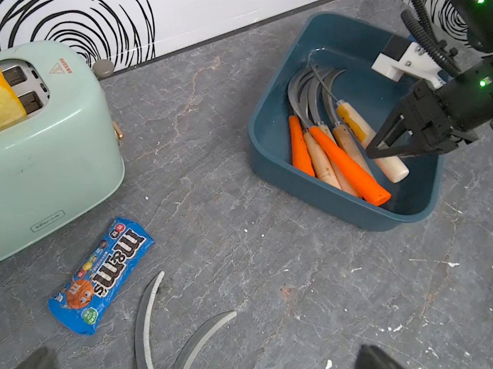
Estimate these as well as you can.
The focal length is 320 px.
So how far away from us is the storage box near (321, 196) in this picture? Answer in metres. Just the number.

0.413

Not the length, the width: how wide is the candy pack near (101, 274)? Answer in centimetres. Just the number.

5.2

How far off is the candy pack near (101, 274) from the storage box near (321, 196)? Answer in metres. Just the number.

0.285

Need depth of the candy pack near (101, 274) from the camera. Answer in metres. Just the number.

0.377

